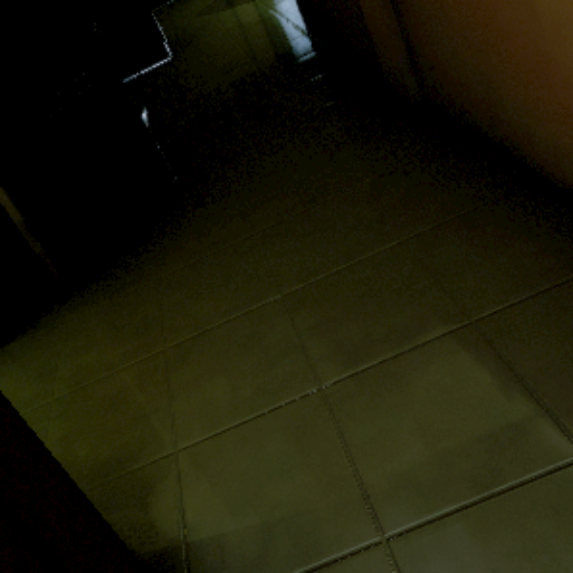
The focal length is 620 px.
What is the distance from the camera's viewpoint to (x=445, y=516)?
1.63 meters

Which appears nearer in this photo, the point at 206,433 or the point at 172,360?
the point at 206,433

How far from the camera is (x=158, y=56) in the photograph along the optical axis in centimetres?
595

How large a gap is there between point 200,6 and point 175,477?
693 centimetres

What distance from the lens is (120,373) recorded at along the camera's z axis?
2430 millimetres

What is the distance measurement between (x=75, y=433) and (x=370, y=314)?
1131 mm

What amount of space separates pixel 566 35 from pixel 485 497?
1186 mm

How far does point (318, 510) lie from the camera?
5.73 feet

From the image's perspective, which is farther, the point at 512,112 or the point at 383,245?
the point at 383,245

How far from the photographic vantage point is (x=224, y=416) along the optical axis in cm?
209

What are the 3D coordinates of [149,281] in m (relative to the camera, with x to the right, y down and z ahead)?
(-0.65, -0.03, 2.86)

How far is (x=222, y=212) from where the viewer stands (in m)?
3.10

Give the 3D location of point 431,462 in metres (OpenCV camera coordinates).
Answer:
(0.34, 0.42, 1.74)

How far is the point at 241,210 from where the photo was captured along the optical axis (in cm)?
304

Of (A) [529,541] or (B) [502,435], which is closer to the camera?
(A) [529,541]

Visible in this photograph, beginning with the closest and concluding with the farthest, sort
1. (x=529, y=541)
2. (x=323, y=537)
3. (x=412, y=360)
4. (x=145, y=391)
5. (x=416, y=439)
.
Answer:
(x=529, y=541) → (x=323, y=537) → (x=416, y=439) → (x=412, y=360) → (x=145, y=391)

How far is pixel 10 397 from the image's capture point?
2571 mm

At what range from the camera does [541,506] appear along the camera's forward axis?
1579mm

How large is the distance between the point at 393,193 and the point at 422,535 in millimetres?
1444

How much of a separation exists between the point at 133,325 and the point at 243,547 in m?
1.16

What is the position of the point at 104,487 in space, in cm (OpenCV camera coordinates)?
(-59, 62, 204)

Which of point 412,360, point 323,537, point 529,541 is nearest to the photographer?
point 529,541

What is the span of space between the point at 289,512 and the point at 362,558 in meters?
0.23
